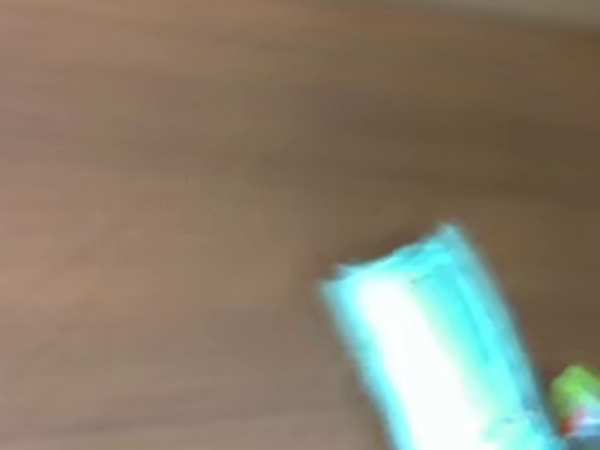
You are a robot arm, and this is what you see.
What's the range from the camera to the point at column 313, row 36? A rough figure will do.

17 inches.

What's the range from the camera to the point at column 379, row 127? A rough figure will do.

17 inches.

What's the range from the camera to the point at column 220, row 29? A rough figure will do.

16 inches.

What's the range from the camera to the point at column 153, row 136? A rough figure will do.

15 inches.

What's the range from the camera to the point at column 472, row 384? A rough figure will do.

14 inches.

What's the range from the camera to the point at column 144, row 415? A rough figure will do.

12 inches.

